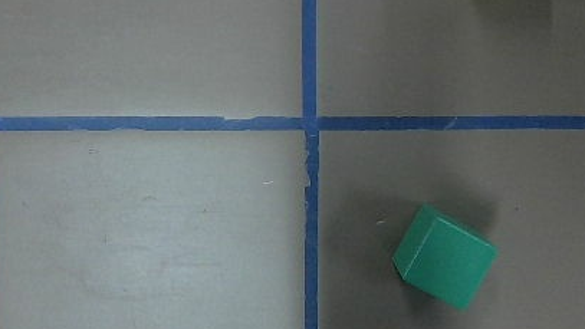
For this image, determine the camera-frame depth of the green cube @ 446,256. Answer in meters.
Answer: 0.449 meters
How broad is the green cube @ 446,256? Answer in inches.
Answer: 2.5 inches
